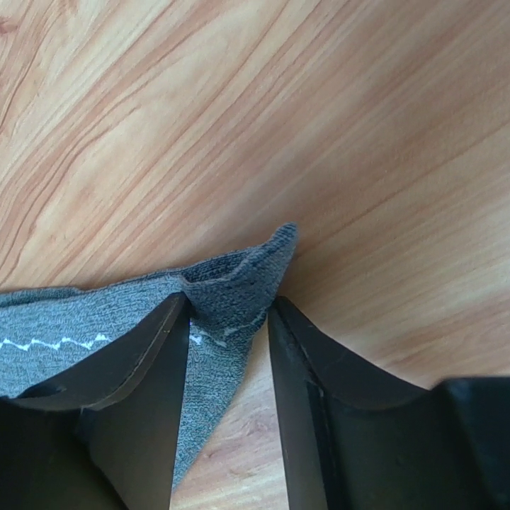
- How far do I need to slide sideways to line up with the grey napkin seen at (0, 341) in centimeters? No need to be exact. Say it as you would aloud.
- left: eleven centimetres
